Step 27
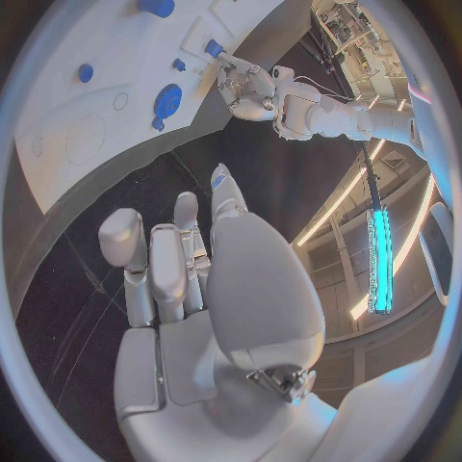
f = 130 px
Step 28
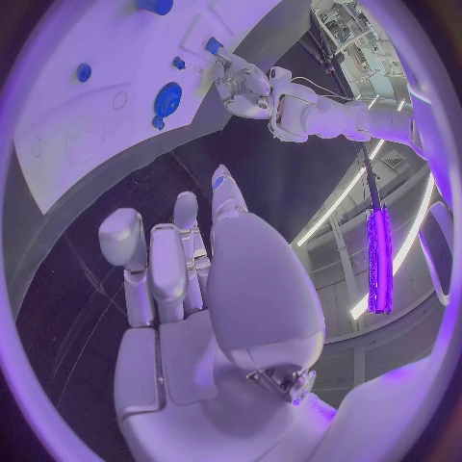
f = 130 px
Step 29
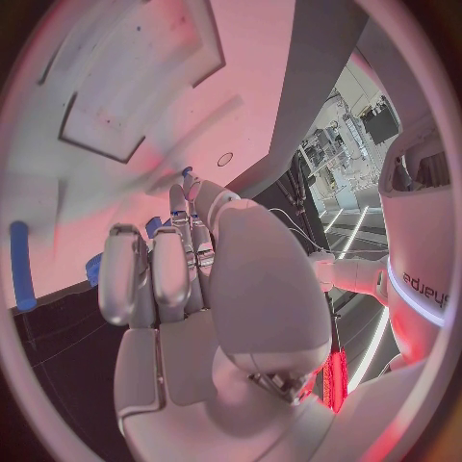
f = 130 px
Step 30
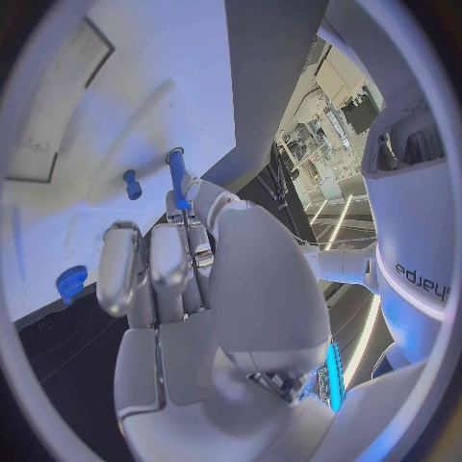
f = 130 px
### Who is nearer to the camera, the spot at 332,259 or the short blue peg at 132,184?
The short blue peg at 132,184 is nearer the lens.

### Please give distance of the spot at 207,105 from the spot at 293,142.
Around 3.767 m.

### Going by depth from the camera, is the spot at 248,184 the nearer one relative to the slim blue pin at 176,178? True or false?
False

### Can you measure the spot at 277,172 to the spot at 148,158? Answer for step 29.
Straight line: 0.498 m.

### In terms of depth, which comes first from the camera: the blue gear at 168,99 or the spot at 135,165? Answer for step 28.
Looks like the blue gear at 168,99.

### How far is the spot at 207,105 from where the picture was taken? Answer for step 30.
Estimated at 0.103 m.

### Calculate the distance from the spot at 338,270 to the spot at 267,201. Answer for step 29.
Just about 0.430 m.

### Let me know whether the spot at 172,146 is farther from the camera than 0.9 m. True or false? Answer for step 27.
False

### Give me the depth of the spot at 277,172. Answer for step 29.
Looks like 0.479 m.

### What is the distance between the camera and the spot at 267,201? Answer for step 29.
That's 0.666 m.

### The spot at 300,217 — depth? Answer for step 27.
1.108 m, roughly.

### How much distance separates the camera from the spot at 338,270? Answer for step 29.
That's 0.348 m.

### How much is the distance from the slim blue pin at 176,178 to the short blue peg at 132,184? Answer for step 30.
Estimated: 0.041 m.

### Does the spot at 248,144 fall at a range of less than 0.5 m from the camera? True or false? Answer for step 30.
True

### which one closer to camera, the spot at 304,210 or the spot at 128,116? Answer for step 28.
The spot at 128,116 is the nearer one.

